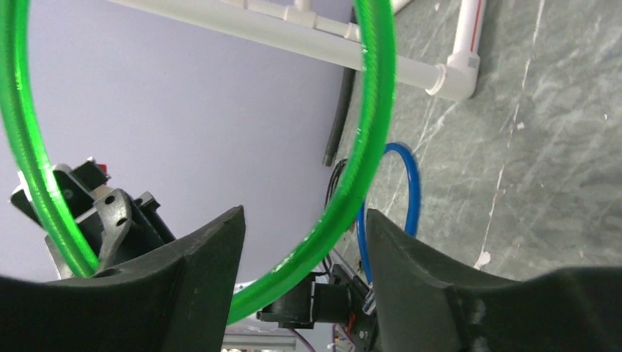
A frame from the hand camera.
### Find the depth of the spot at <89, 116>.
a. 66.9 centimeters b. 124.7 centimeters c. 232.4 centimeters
a

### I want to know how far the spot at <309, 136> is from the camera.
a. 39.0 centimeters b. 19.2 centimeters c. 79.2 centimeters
c

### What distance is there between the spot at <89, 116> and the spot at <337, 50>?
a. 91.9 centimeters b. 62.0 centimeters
b

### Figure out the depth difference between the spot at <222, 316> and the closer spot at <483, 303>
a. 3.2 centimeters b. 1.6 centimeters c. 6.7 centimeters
c

